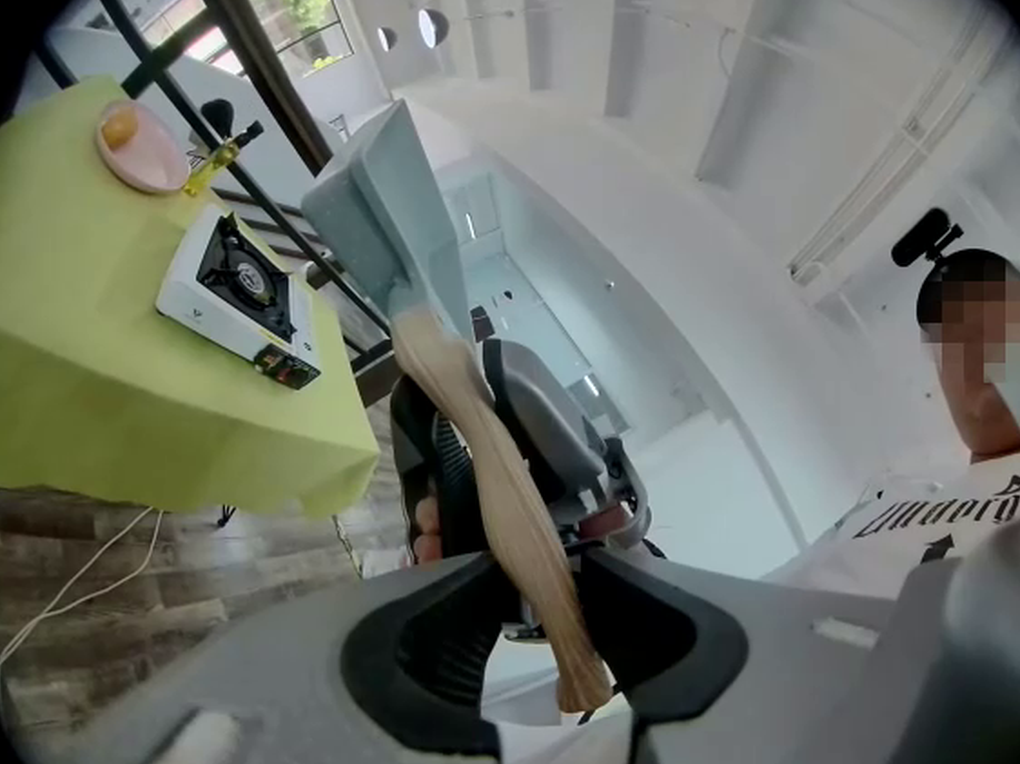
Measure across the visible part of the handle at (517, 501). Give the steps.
Physical span ≈ 2.3 cm
Edge pixels: (482, 518), (538, 492)
Apparent span = √((538 - 482)² + (518 - 492)²) = 62 px
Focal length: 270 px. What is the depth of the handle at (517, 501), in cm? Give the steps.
Distance = focal length × physical span / apparent span = 270 × 2.3 / 62 = 10.0 cm
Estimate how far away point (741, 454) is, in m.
1.283
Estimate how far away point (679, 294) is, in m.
1.444
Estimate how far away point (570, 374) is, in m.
3.615
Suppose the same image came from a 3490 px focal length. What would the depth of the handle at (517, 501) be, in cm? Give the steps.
Distance = focal length × physical span / apparent span = 3490 × 2.3 / 62 = 129.5 cm
